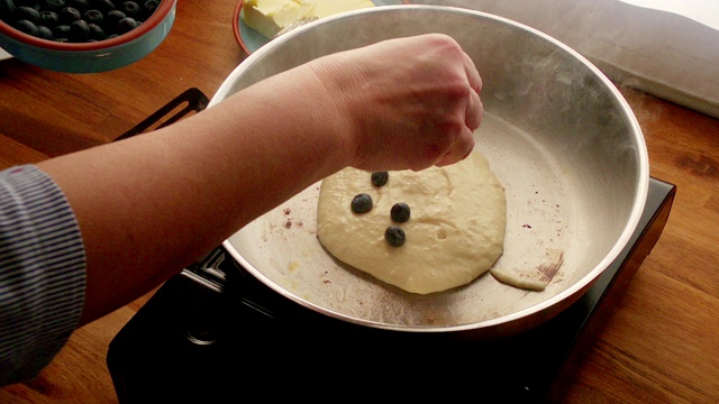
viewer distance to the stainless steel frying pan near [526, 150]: 0.755 m.
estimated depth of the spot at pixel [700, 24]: 0.794 m.
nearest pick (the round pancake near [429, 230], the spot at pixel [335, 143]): The spot at pixel [335, 143].
